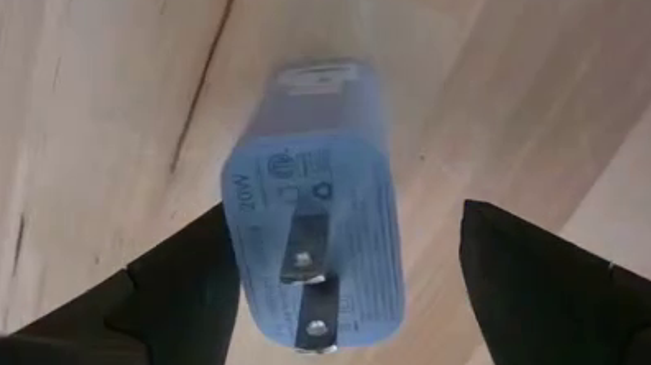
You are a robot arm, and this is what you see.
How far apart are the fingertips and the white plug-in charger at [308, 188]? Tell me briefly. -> My estimate: 3.0 centimetres.
